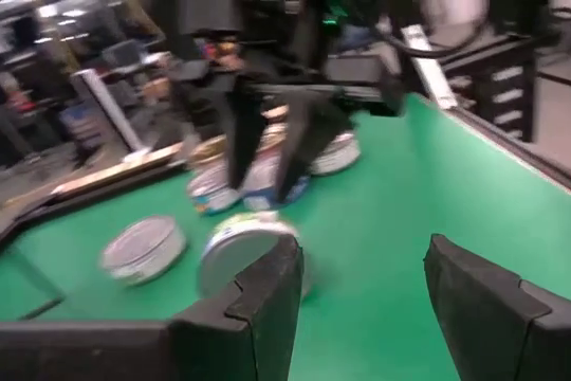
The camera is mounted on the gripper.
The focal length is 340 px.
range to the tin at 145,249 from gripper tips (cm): 32
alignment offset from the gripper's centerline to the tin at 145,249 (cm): left by 21, then down by 12
